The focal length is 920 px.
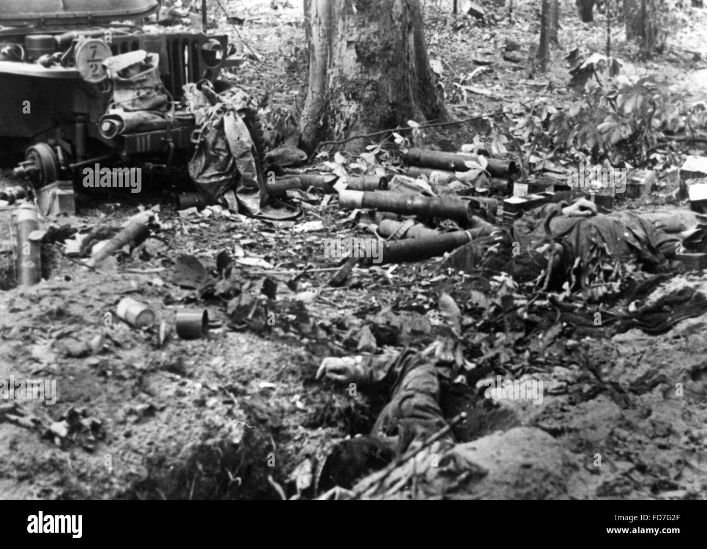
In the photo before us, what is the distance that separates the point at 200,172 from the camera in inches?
282

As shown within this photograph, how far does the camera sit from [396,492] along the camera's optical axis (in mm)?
3414

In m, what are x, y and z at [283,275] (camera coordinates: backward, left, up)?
(-5.91, 0.45, -0.01)

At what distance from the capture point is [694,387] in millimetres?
4141

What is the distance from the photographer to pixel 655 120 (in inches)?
326

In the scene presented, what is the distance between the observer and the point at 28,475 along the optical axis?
3.47 meters

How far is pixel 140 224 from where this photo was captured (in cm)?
582

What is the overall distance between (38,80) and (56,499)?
468 centimetres

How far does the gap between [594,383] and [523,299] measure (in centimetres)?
106

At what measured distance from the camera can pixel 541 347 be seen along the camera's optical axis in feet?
15.7

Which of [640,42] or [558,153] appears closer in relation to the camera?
[558,153]

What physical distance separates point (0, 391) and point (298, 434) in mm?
1294

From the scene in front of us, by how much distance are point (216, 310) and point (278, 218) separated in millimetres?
2232

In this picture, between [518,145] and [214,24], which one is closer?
[518,145]

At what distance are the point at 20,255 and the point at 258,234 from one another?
1.85m

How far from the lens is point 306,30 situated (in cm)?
1101

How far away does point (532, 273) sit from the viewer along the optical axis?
5562 mm

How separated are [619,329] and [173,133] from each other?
378 centimetres

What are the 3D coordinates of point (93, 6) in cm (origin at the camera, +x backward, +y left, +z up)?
(-812, 228, 236)

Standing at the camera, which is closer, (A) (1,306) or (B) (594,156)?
(A) (1,306)

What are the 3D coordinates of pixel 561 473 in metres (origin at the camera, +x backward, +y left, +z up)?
(-3.45, -0.78, -0.74)
